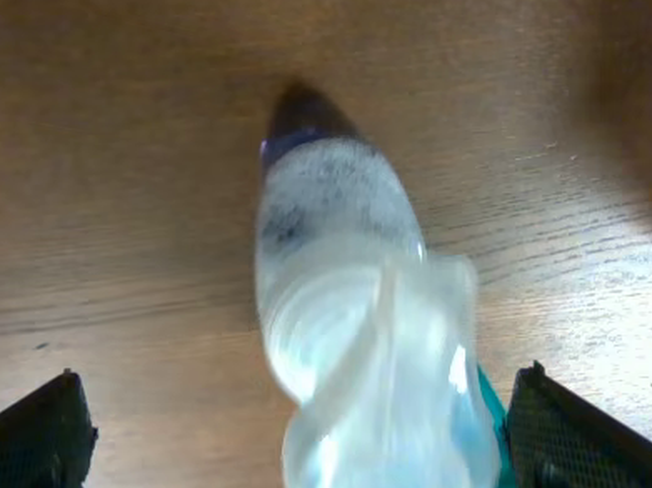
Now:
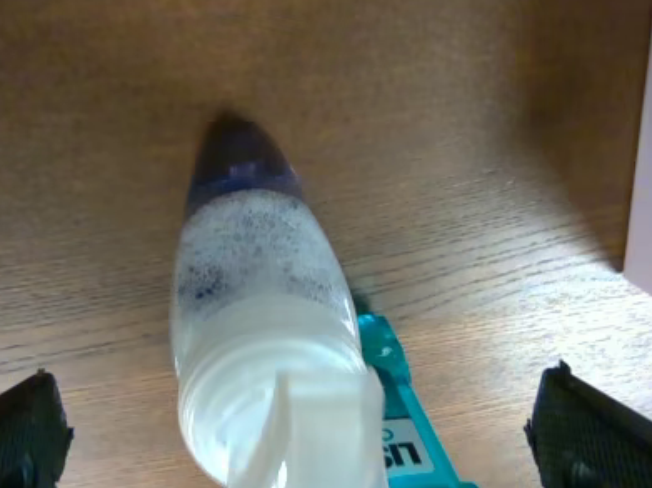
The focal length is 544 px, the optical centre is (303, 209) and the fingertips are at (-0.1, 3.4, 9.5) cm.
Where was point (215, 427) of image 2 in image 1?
[301, 346]
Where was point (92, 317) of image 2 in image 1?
[165, 276]
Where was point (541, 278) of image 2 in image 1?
[601, 257]
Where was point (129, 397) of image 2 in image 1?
[192, 356]
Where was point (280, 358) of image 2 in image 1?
[361, 286]
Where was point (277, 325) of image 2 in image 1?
[356, 259]
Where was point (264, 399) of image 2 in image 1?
[348, 319]
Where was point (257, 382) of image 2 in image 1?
[341, 303]
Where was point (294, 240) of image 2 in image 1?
[371, 186]
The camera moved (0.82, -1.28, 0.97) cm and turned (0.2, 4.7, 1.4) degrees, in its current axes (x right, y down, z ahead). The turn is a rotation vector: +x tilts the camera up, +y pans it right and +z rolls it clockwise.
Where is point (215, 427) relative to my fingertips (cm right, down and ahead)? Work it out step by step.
Match in image 1: (301, 346)
Lens distortion: small
With the camera's turn undone = (301, 346) rotated by (-0.2, -4.7, -1.4) degrees = (260, 349)
Disparity in y = 349 - 427 = -78 px
Pixels from centre = 349 - 209 = 140 px
Depth = (focal length * move down - pixels from centre * move ahead) / disparity = (544 * (-1.28) - 140 * 0.97) / (-78) = (-696.32 - 135.8) / (-78) = -832.12 / (-78) = 10.7 cm
Right of the camera = (x - centre x) * depth / focal length = (215 - 303) * 10.7 / 544 = -1.7 cm
Down from the camera = (y - centre y) * depth / focal length = (427 - 209) * 10.7 / 544 = 4.3 cm
From the fingertips = (right, down, depth) - fingertips = (-1.7, 4.3, 10.7) - (-0.1, 3.4, 9.5) = (-1.6, 0.9, 1.2) cm
Is that point where the fingertips would close? maybe
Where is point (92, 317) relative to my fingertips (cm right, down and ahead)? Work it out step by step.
Match in image 1: (165, 276)
Lens distortion: small
With the camera's turn undone = (165, 276) rotated by (-0.2, -4.7, -1.4) degrees = (118, 284)
Disparity in y = 284 - 317 = -33 px
Pixels from centre = 284 - 209 = 75 px
Depth = (focal length * move down - pixels from centre * move ahead) / disparity = (544 * (-1.28) - 75 * 0.97) / (-33) = (-696.32 - 72.75) / (-33) = -769.07 / (-33) = 23.3 cm
Right of the camera = (x - centre x) * depth / focal length = (92 - 303) * 23.3 / 544 = -9.0 cm
Down from the camera = (y - centre y) * depth / focal length = (317 - 209) * 23.3 / 544 = 4.6 cm
From the fingertips = (right, down, depth) - fingertips = (-9.0, 4.6, 23.3) - (-0.1, 3.4, 9.5) = (-8.9, 1.2, 13.8) cm
Is that point where the fingertips would close? no
